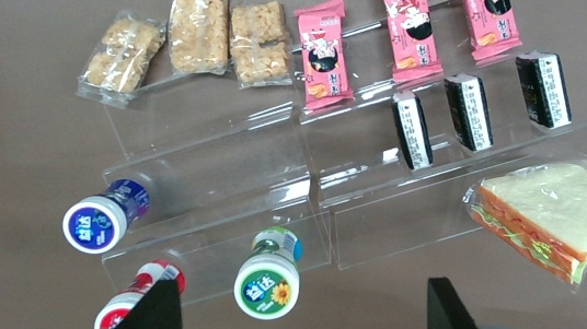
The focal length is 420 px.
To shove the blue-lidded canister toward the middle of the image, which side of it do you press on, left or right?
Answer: left
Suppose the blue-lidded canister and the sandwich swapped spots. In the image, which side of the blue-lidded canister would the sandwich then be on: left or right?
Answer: left
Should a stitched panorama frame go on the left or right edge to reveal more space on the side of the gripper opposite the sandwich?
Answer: left
